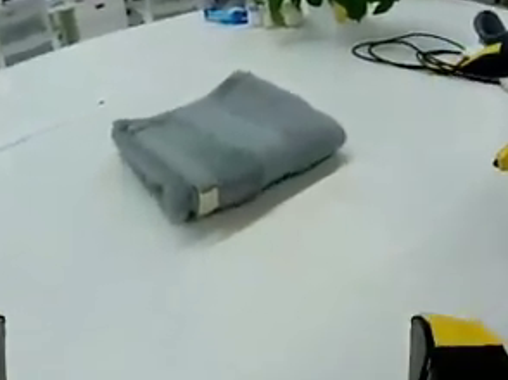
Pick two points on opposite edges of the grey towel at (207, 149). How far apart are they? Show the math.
True span ≈ 18.7 cm
Endpoints: (140, 178), (311, 107)
Apparent span = sqrt((311 - 140)^2 + (178 - 107)^2) = 185 px
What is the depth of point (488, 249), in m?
0.233
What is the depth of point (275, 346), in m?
0.202
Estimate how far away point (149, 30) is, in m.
1.059
